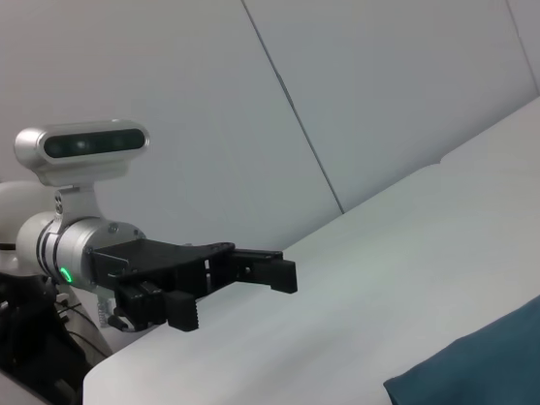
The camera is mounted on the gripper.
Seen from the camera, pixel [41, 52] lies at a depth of 75.4cm.
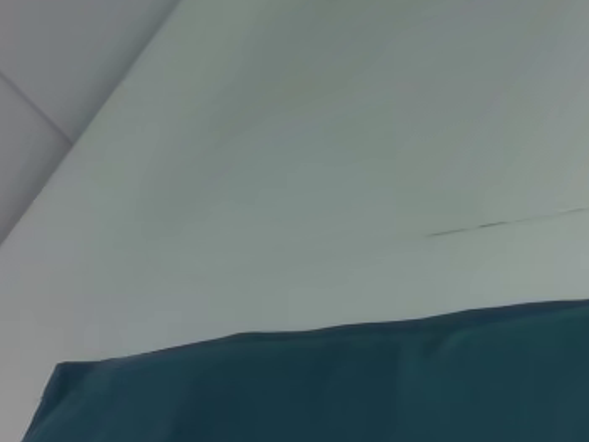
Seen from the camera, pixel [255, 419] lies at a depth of 50.5cm.
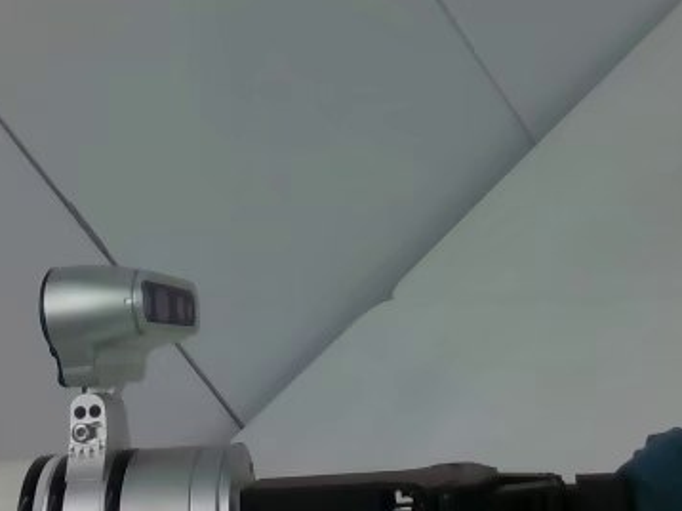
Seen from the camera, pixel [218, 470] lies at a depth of 45.6cm.
